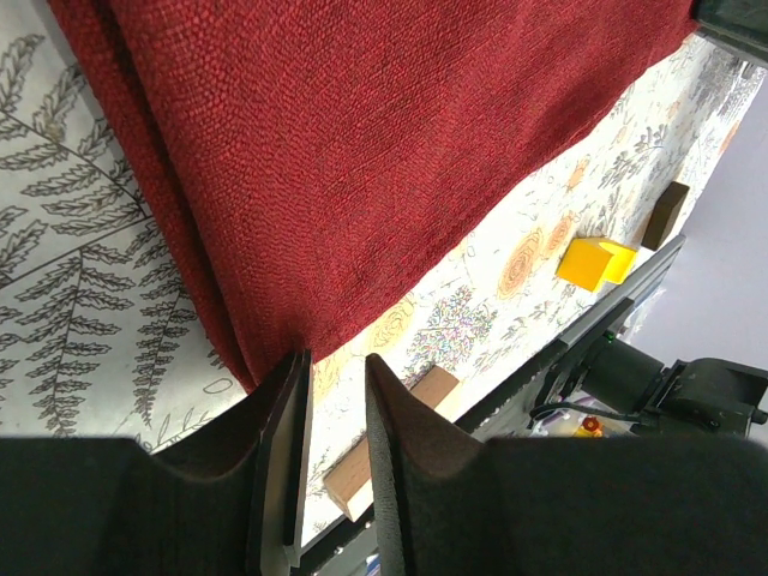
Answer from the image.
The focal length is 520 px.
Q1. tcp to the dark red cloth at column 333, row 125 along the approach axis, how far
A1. 1.7 cm

